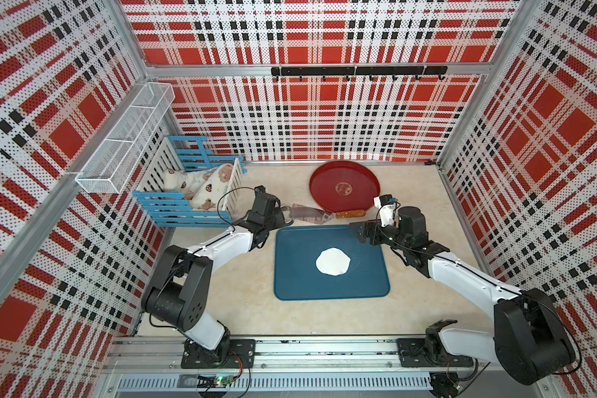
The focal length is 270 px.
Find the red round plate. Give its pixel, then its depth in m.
(335, 187), 1.144 m
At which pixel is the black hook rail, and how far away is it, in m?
(416, 71), 0.905 m
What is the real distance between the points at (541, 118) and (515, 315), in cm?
62.0
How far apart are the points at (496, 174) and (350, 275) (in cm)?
62.3
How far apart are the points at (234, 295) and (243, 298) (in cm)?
3.2
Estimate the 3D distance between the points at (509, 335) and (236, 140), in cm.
111.0
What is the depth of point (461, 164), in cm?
114.0
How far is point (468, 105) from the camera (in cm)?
103.3
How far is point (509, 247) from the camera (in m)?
0.878
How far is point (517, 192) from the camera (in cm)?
83.5
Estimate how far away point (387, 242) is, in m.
0.750
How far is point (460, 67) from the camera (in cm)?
91.0
